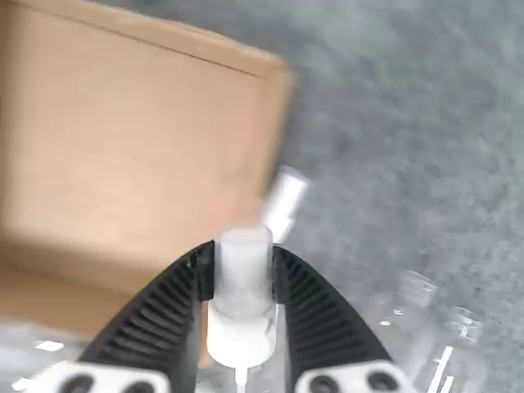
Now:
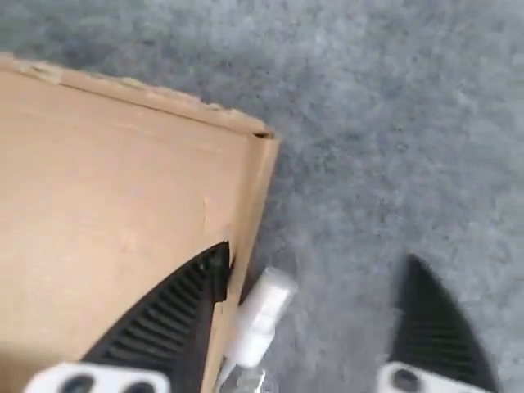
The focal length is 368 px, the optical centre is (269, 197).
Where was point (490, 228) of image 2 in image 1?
[477, 143]
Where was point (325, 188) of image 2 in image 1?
[341, 111]
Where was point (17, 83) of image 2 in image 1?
[97, 27]
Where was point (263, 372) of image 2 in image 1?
hidden
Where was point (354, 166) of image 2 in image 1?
[365, 92]
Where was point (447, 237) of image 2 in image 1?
[441, 151]
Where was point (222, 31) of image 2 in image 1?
out of view
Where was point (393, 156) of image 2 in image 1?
[396, 84]
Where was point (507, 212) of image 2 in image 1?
[490, 129]
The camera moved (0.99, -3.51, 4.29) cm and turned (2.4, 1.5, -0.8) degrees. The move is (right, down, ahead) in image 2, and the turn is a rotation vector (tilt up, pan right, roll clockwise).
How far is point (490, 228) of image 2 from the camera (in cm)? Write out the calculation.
Same point in image 1: (477, 143)
Lens distortion: small
With the camera's turn undone = (477, 143) rotated by (-2.4, -1.5, 0.8) degrees = (464, 162)
Parallax in y = 162 - 228 = -66 px
Pixels from centre = 162 - 197 = -35 px
Depth = (focal length * move down - pixels from centre * move ahead) / parallax = (368 * (-3.51) - (-35) * 4.29) / (-66) = (-1291.68 - (-150.15)) / (-66) = -1141.53 / (-66) = 17.3 cm
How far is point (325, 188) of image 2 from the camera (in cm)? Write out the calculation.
Same point in image 1: (341, 111)
Lens distortion: small
With the camera's turn undone = (341, 111) rotated by (-2.4, -1.5, 0.8) degrees = (332, 128)
Parallax in y = 128 - 188 = -60 px
Pixels from centre = 128 - 197 = -69 px
Depth = (focal length * move down - pixels from centre * move ahead) / parallax = (368 * (-3.51) - (-69) * 4.29) / (-60) = (-1291.68 - (-296.01)) / (-60) = -995.67 / (-60) = 16.6 cm
